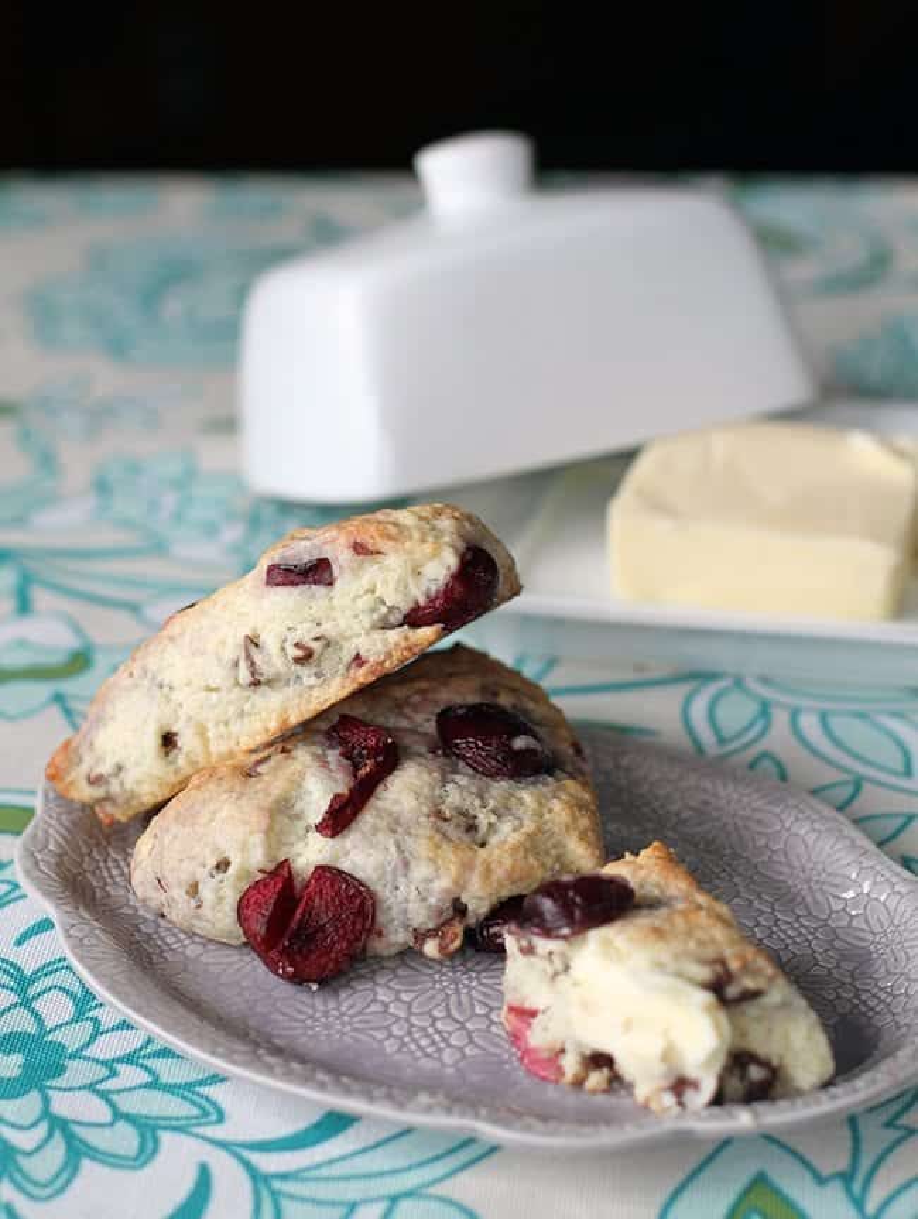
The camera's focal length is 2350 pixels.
**Question:** Identify the one closer to the camera: the cherry scone seen at column 280, row 649 or the butter dish knob.
**Answer:** cherry scone

**Question:** Checking: how far is point column 103, row 531 from my camera right now (centimeters)? Just the number.
**Answer:** 64.6

**Question:** depth from camera for the baked pastry seen at column 382, row 815
Give it in centimeters. Just the number.
**Answer:** 41.4

